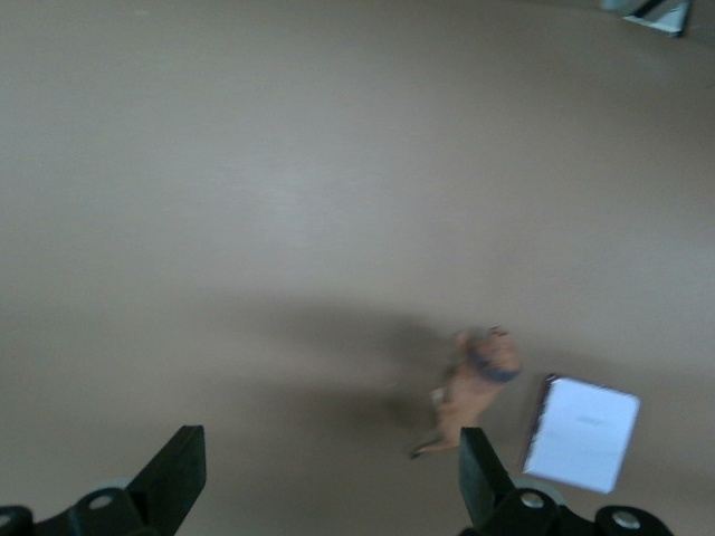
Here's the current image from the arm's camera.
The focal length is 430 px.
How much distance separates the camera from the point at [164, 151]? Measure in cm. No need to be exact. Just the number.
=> 34
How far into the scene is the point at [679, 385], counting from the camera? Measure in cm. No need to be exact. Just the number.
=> 37
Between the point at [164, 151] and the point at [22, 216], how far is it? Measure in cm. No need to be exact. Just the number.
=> 12
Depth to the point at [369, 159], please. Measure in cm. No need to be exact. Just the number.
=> 35
